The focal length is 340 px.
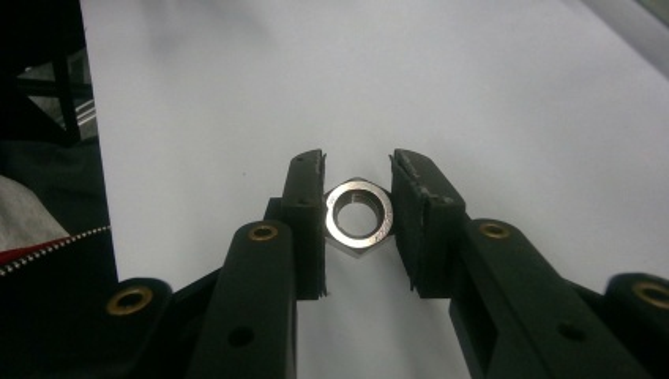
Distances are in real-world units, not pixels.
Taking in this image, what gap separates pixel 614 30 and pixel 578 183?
0.223 ft

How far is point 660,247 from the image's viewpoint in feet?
0.35

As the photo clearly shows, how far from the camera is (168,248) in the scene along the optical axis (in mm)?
148

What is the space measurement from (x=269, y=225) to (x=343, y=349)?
0.214 ft

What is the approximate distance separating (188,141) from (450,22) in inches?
5.28

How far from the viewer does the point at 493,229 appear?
0.240 feet

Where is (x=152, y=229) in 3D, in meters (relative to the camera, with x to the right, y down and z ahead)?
(-0.081, 0.018, 0.153)

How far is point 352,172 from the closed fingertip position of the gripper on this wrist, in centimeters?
3.0

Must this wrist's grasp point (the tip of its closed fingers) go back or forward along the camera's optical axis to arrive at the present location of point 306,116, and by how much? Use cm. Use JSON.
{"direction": "forward", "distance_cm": 4.2}

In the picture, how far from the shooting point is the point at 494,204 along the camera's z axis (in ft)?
0.40

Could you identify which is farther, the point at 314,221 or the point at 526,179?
the point at 526,179

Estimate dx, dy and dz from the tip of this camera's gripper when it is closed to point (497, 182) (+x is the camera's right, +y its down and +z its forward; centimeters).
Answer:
(5.1, -0.9, 1.2)

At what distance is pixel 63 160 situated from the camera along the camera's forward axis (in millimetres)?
211

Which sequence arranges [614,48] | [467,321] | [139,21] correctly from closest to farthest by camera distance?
[467,321], [614,48], [139,21]

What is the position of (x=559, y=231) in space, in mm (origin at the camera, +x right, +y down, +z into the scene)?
(75, 14, 114)

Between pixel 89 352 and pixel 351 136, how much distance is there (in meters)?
0.12

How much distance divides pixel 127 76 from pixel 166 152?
0.213 feet

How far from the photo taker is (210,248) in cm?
14.3

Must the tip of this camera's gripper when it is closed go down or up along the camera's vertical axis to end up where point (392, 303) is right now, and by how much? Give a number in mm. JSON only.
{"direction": "down", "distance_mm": 33}

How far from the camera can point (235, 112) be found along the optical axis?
6.50 inches

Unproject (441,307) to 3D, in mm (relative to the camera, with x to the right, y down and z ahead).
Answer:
(36, 39, 114)

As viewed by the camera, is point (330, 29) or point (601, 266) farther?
point (330, 29)

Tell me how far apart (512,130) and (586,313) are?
9.4 centimetres

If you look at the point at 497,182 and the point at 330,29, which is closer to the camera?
the point at 497,182

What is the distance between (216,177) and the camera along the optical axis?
154mm

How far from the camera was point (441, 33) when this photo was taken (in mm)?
153

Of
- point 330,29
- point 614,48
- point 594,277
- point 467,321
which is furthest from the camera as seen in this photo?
point 330,29
